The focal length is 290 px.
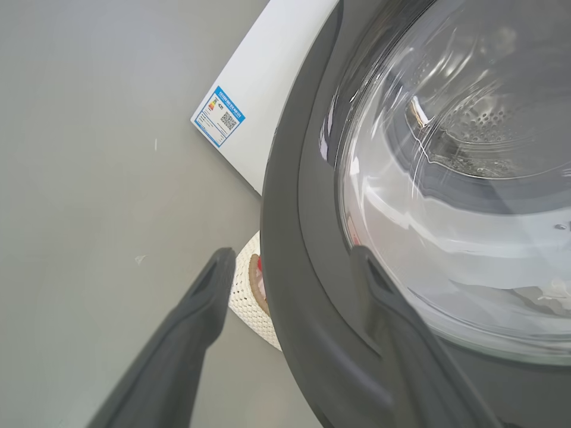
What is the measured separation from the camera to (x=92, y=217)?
18.09 inches

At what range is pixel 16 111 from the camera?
44.5 cm

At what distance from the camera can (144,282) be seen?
0.470 metres

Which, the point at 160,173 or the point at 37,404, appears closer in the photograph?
the point at 37,404

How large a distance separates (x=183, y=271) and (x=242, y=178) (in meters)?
0.254

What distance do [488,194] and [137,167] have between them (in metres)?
0.600

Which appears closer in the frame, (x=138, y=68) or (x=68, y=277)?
(x=68, y=277)

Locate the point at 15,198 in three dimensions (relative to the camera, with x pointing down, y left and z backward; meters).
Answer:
(-0.022, 0.384, -0.407)

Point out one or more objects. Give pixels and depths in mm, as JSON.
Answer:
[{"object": "blue label sticker", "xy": [219, 116], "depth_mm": 559}]

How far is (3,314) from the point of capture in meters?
0.359

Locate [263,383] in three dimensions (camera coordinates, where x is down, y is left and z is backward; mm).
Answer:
(324, 40, -531)

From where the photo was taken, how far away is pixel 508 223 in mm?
452

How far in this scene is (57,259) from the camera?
41.4cm

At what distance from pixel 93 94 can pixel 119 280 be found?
34.0 centimetres

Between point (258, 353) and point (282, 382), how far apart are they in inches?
3.14

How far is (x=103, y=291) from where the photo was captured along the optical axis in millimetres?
433

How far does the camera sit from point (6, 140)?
42.5 centimetres

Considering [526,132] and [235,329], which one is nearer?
[526,132]
